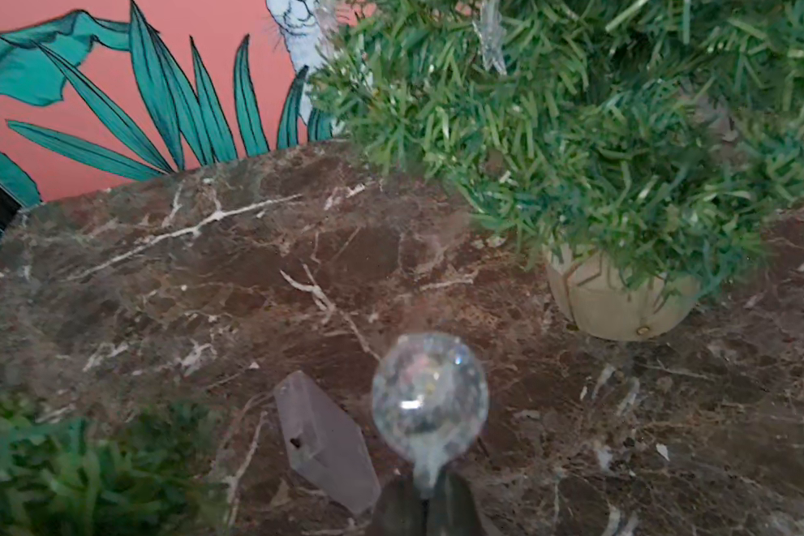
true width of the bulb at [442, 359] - 18 mm
